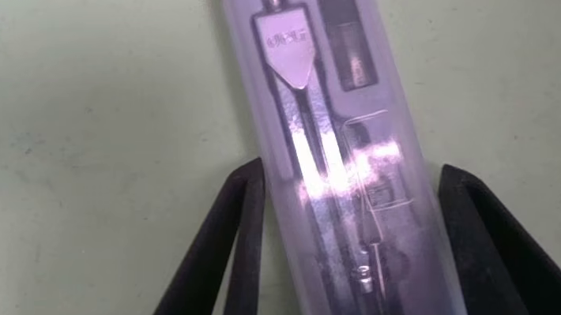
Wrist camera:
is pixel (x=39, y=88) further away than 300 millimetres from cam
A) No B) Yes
A) No
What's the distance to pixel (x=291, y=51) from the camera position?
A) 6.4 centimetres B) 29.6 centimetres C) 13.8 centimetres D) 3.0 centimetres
C) 13.8 centimetres
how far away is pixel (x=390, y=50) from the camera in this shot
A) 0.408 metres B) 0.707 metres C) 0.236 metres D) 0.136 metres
D) 0.136 metres
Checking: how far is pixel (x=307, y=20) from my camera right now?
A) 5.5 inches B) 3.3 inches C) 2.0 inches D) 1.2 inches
A) 5.5 inches
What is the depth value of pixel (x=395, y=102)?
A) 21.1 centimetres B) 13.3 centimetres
B) 13.3 centimetres
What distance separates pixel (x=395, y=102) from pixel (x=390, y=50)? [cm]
1.4 centimetres
